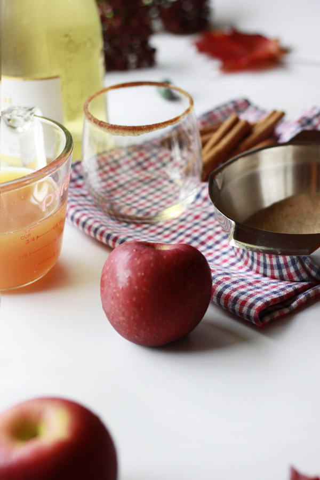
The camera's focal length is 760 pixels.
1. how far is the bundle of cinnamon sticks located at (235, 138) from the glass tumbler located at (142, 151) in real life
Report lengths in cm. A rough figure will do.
about 8 cm
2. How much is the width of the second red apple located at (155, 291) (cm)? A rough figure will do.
about 7 cm
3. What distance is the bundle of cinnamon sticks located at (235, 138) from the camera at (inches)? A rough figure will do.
about 25 in
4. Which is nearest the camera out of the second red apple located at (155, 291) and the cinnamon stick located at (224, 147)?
the second red apple
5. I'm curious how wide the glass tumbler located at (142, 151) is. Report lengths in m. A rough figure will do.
about 0.10 m
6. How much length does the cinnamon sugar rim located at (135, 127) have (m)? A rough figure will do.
about 0.08 m
